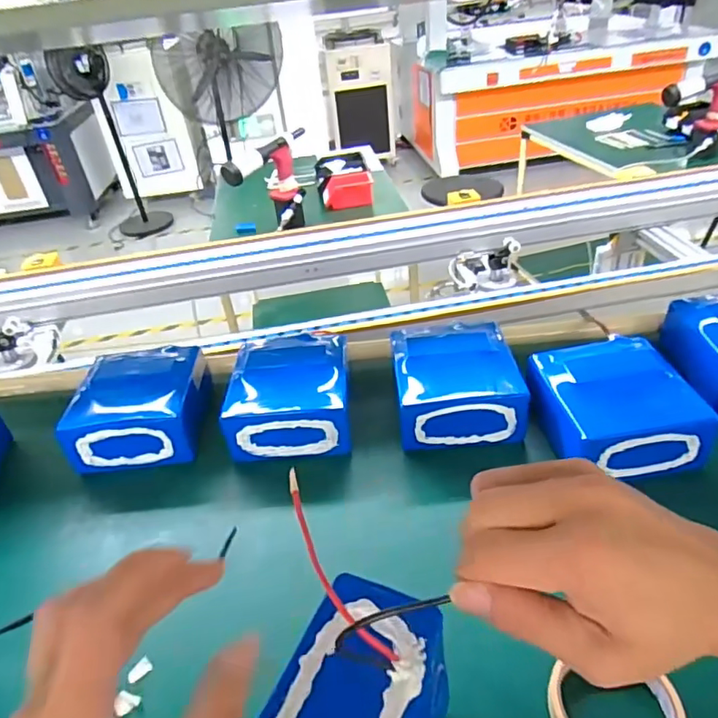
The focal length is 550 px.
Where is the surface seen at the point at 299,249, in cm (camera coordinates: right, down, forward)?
(-16.6, -30.4, 153.6)

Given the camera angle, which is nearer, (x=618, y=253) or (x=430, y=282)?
(x=618, y=253)

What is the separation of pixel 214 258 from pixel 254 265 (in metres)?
0.109

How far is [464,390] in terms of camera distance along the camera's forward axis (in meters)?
0.605

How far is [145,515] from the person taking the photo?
607 mm

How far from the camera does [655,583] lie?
0.671ft

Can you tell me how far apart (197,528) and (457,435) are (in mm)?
301

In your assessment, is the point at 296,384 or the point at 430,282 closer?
the point at 296,384

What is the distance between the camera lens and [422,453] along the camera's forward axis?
0.633m

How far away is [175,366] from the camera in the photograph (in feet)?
2.252

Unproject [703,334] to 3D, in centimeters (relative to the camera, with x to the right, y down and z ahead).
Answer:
(39.5, -2.8, 63.2)

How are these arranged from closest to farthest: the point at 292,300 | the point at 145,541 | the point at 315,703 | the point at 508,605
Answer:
the point at 508,605 → the point at 315,703 → the point at 145,541 → the point at 292,300

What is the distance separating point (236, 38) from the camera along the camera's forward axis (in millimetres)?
2544

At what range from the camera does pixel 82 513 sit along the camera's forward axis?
2.015 ft

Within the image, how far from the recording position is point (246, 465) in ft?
2.136

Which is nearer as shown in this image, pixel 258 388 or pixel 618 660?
pixel 618 660

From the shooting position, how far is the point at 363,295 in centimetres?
226.1

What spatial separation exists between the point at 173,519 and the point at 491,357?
39.4 cm

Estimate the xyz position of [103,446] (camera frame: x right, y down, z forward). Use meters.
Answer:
(-0.296, 0.102, 0.638)

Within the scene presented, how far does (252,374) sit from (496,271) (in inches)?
31.96

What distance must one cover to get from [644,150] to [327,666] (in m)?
1.784

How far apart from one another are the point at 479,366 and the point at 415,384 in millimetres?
75

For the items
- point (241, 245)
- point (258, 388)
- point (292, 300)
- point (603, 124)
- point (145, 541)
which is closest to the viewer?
point (145, 541)
